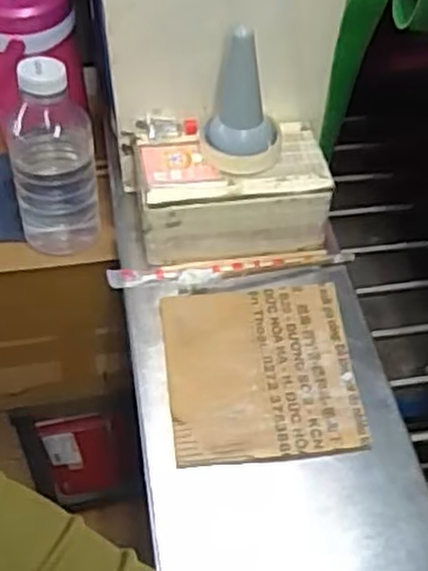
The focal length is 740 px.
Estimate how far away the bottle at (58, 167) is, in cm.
83.2
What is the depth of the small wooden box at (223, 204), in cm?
78.9
